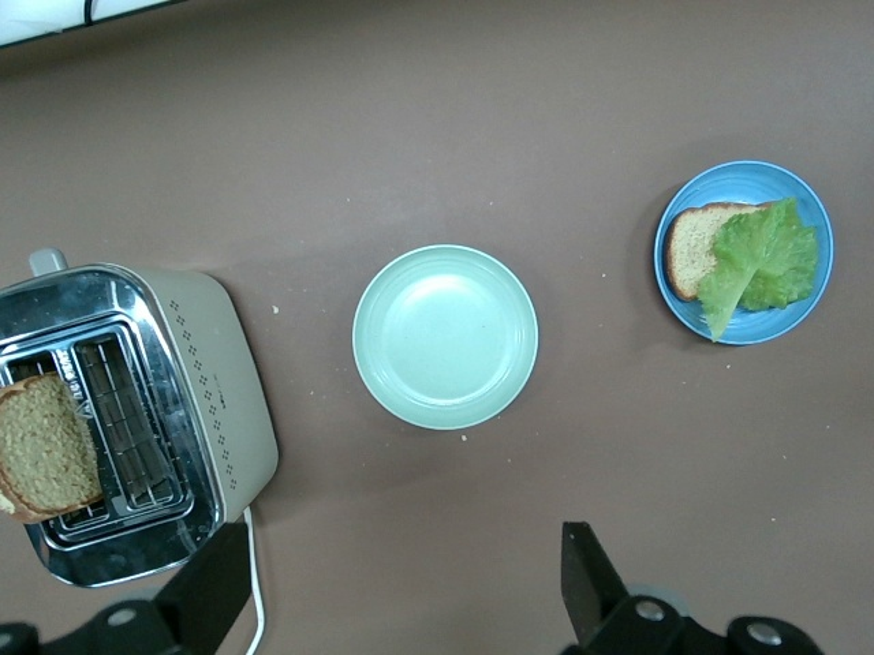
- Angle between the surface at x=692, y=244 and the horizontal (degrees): 4
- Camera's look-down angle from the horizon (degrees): 86
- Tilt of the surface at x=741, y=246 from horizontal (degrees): 27
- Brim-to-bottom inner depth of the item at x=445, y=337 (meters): 0.015
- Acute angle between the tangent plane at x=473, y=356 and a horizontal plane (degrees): 2
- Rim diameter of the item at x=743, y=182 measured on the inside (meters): 0.178
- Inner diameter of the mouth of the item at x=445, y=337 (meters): 0.184
